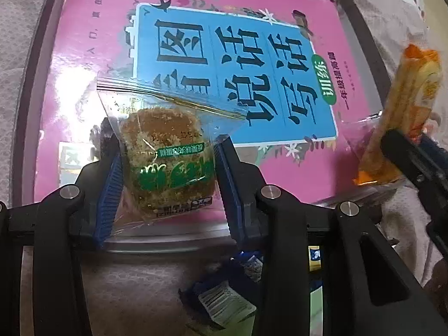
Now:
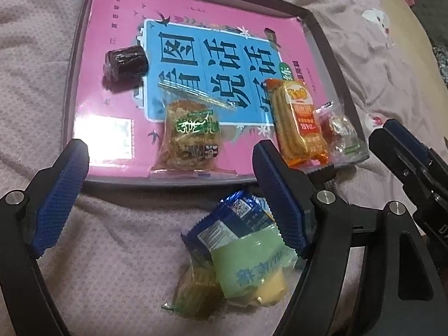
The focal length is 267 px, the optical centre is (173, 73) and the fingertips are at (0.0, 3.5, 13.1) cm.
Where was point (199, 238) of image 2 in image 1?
[200, 301]
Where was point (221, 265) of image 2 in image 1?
out of view
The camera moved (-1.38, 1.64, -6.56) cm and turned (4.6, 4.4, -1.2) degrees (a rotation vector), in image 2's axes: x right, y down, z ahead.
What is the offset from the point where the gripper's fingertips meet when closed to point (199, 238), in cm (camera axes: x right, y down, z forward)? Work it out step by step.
In image 1: (200, 301)
Lens distortion: too large to triangulate
Estimated depth ≈ 16.3 cm
Right of the camera ≈ 1.8 cm
Down from the camera ≈ 11.8 cm
From the fingertips = (right, down, depth) − fingertips = (1.8, 11.8, 16.3) − (0.0, 3.5, 13.1) = (1.8, 8.3, 3.2) cm
Between the fingers? no
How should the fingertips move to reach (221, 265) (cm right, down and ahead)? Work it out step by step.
In image 1: out of view, so can't triangulate
Estimated depth ≈ 13.0 cm
Right of the camera ≈ 2.9 cm
Down from the camera ≈ 11.7 cm
From the fingertips = (right, down, depth) − fingertips = (2.9, 11.7, 13.0) − (0.0, 3.5, 13.1) = (2.9, 8.2, -0.1) cm
Between the fingers? no
